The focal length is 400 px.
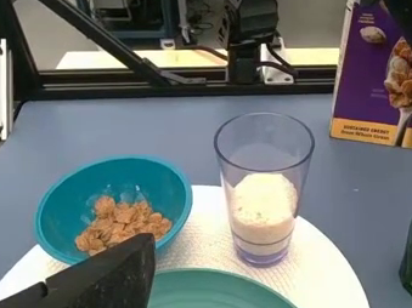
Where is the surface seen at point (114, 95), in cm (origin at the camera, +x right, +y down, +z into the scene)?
(-14.9, -9.7, 68.6)

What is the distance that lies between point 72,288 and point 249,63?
60.7 centimetres

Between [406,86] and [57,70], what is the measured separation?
1.898ft

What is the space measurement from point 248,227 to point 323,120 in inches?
12.14

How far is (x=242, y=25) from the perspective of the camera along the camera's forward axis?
0.586 metres

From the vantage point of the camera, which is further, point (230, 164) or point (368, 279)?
point (368, 279)

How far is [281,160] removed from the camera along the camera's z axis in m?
0.361

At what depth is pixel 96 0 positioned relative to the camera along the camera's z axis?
9.491ft

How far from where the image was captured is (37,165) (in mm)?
562

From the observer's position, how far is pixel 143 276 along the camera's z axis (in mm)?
97

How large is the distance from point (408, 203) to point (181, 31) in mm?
2836

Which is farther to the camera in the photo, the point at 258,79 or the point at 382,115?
the point at 258,79

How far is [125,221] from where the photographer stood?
43.5 centimetres

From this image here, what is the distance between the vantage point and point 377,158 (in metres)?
0.522

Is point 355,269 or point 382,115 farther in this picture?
point 382,115

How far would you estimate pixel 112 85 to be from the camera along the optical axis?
691mm

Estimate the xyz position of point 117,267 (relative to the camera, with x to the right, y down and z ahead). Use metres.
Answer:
(-0.019, 0.024, 0.084)
